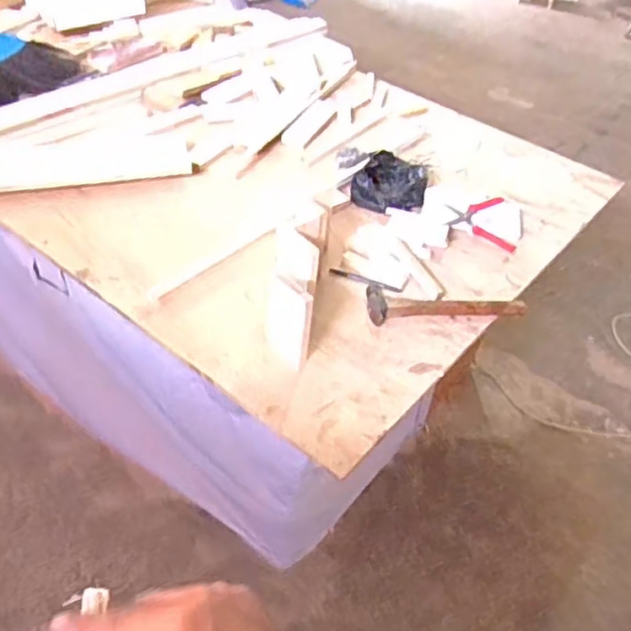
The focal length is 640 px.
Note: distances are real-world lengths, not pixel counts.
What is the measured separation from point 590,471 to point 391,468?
555 mm

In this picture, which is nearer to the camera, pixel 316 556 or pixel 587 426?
pixel 316 556

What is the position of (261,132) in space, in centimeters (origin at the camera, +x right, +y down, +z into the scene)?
(-13.0, -43.7, 152.9)

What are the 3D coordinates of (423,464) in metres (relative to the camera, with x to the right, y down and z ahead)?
(0.303, 0.416, 1.782)

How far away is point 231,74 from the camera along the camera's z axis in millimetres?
1691

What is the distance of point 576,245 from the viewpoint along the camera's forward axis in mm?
2315

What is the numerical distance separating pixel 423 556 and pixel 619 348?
984 millimetres

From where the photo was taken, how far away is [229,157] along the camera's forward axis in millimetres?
1471

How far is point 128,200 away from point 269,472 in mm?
636

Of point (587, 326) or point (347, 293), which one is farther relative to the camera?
point (587, 326)

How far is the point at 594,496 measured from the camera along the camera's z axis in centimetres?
172.3

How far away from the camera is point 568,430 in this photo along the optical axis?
187.7cm

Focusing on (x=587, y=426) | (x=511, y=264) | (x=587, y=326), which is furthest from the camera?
(x=587, y=326)

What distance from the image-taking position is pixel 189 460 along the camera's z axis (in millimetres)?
1544

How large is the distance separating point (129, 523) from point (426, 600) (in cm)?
74.2

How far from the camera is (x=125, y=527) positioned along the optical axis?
156.1cm

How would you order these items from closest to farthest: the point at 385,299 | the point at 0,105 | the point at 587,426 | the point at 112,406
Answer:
the point at 385,299
the point at 0,105
the point at 112,406
the point at 587,426

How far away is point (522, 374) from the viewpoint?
2027 mm

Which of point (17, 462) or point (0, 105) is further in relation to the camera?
point (17, 462)

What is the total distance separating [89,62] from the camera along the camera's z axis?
1.69 metres

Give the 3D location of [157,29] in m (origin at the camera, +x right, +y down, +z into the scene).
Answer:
(-0.448, -0.810, 1.810)

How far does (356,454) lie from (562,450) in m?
1.10

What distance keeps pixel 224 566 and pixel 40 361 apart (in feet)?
2.51
